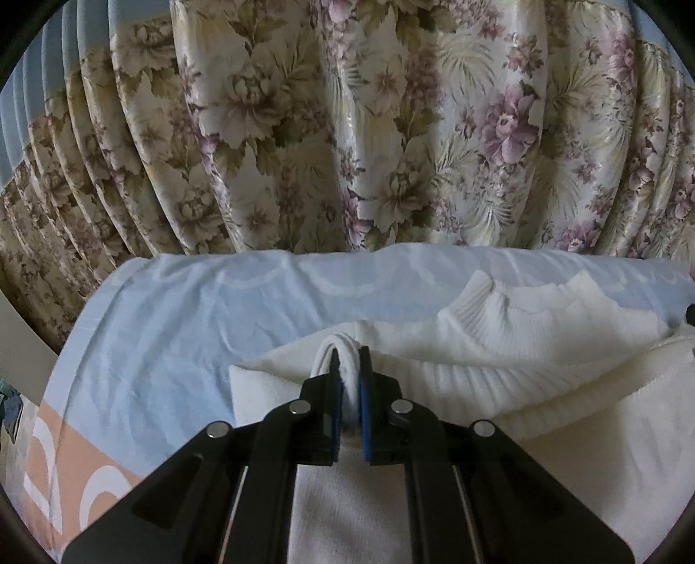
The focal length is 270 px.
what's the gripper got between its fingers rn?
a fold of white knit fabric
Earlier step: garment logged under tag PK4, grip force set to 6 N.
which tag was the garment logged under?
PK4
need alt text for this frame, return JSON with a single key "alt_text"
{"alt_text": "Black gripper pinching a white knit garment on a bed, with a floral curtain behind"}
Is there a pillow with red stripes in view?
No, there's no red-striped pillow in view.
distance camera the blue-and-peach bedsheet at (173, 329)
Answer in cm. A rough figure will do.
20 centimetres, roughly.
